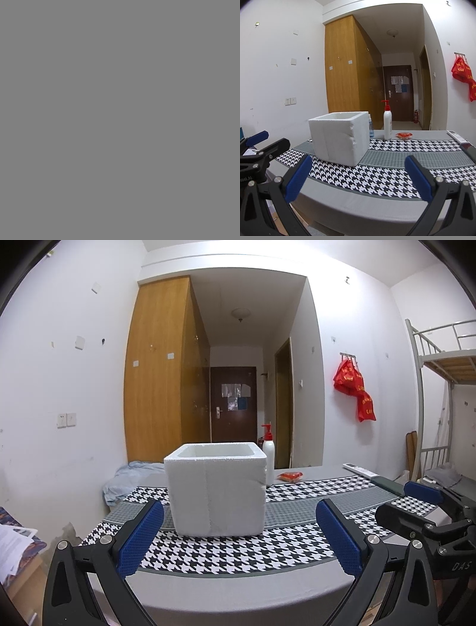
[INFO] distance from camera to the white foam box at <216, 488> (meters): 0.307
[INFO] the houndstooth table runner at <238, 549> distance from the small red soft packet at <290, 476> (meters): 0.373
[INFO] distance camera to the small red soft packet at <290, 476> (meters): 0.612
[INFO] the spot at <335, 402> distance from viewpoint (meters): 1.470
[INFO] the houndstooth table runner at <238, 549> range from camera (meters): 0.294
